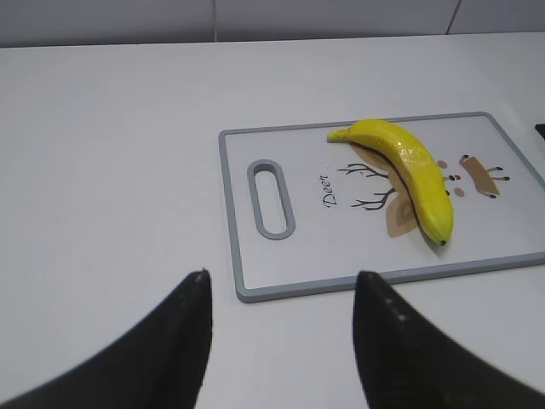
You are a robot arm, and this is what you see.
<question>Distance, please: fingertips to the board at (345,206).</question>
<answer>32.9 cm in a straight line.</answer>
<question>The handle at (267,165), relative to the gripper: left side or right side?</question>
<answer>Left!</answer>
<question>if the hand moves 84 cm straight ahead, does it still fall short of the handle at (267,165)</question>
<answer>Nope</answer>
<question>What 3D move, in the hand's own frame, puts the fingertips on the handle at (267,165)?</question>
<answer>It's 1.2 cm left, 6.6 cm down and 35.6 cm forward in the gripper's frame.</answer>
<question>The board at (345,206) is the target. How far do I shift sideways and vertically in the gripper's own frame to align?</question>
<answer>The sideways and vertical offset from the gripper's axis to the board at (345,206) is 7.1 cm right and 9.6 cm down.</answer>
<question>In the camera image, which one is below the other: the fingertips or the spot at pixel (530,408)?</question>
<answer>The spot at pixel (530,408) appears below the fingertips in the camera image.</answer>
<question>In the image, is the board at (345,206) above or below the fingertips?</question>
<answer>In the image, the board at (345,206) is above the fingertips.</answer>
